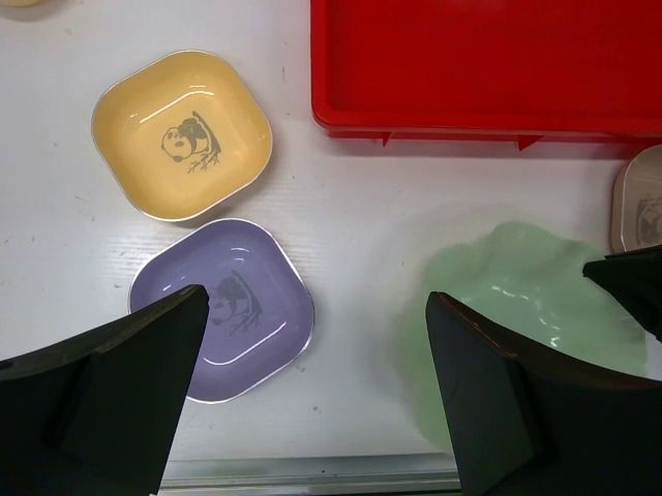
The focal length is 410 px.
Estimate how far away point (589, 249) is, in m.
0.41
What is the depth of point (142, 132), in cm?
39.2
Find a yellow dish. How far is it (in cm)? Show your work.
Position in the image: (182, 133)
Opposite edges: (115, 175), (249, 93)
Span in pixels = √((249 - 115)² + (175 - 93)²) = 157 px
True span ≈ 14.2 cm
Depth = focal length × true span / span in pixels = 410 × 14.2 / 157 = 37.1 cm
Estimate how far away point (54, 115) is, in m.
0.39
